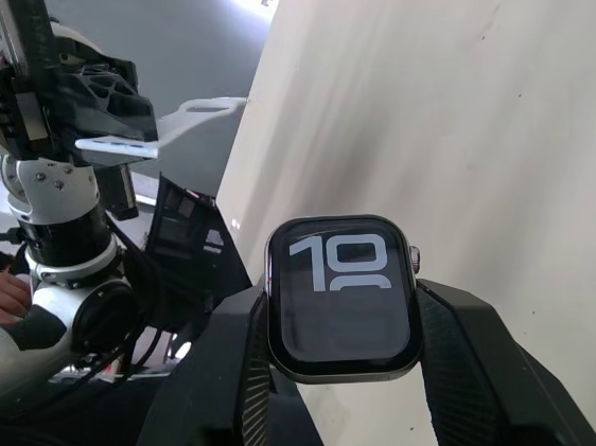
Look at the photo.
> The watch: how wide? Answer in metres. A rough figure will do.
Close to 0.03 metres.
